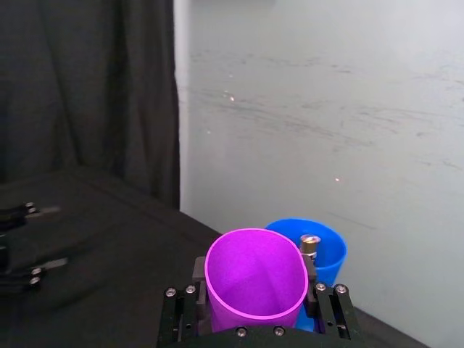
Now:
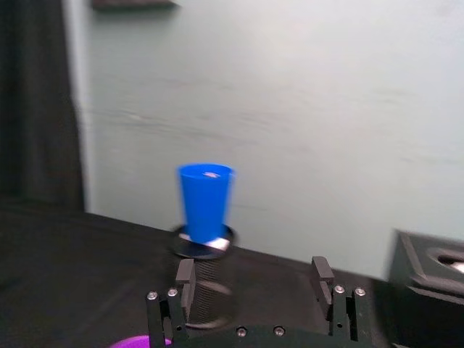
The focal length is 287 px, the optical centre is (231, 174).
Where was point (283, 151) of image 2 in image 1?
[414, 161]
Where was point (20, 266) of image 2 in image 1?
[99, 272]
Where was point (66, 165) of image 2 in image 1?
[162, 145]
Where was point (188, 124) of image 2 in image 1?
[290, 113]
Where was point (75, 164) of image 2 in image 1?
[170, 144]
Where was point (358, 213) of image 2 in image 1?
out of view
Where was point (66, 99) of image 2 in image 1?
[165, 77]
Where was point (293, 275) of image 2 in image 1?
out of view
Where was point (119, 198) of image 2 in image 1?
[209, 181]
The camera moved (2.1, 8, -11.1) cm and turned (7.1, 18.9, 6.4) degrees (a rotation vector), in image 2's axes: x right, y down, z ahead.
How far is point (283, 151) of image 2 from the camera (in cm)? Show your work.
Same point in image 1: (414, 161)
Lens distortion: small
With the camera's turn undone = (414, 161) rotated by (-7.1, -18.9, -6.4) degrees = (300, 183)
Shift in y = 183 - 151 = 32 px
Pixels from centre = 183 - 174 = 9 px
Depth = (focal length * move down - pixels from centre * move ahead) / shift = (287 * 8 - 9 * (-11.1)) / 32 = (2296 - (-99.9)) / 32 = 2395.9 / 32 = 74.9 cm
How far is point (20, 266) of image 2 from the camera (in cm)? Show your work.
Same point in image 1: (99, 272)
Lens distortion: small
With the camera's turn undone = (99, 272) rotated by (-7.1, -18.9, -6.4) degrees = (-38, 371)
Shift in y = 371 - 266 = 105 px
Pixels from centre = 371 - 174 = 197 px
Depth = (focal length * move down - pixels from centre * move ahead) / shift = (287 * 8 - 197 * (-11.1)) / 105 = (2296 - (-2186.7)) / 105 = 4482.7 / 105 = 42.7 cm
